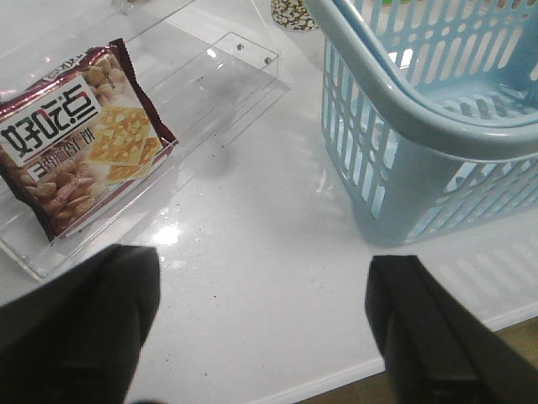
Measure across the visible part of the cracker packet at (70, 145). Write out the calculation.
Physical size ≈ 13.6 cm
Opposite edges: (9, 186), (146, 96)
Size in pixels = sqrt((146 - 9)^2 + (186 - 96)^2) = 164 px
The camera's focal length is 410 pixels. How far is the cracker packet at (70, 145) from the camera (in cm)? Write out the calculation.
Distance = focal length * physical size / size in pixels = 410 * 13.6 / 164 = 34.0 cm
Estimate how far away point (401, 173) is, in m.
0.289
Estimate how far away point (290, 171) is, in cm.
42.8
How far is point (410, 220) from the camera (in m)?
0.327
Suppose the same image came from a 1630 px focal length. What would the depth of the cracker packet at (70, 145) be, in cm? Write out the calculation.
Distance = focal length * physical size / size in pixels = 1630 * 13.6 / 164 = 135.2 cm
